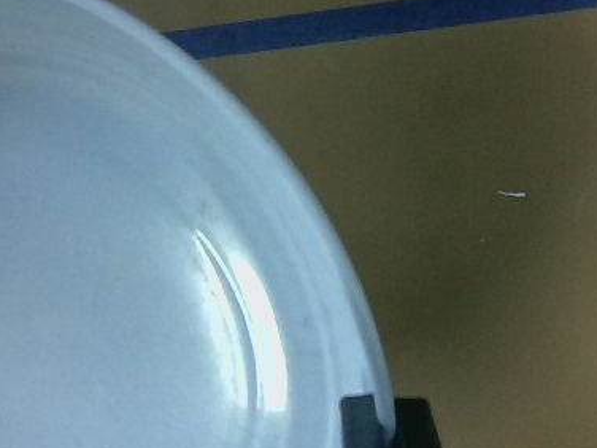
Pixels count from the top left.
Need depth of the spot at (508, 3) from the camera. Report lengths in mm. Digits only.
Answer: 214
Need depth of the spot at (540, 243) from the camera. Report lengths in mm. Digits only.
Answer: 234
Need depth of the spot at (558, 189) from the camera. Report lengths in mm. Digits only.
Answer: 228
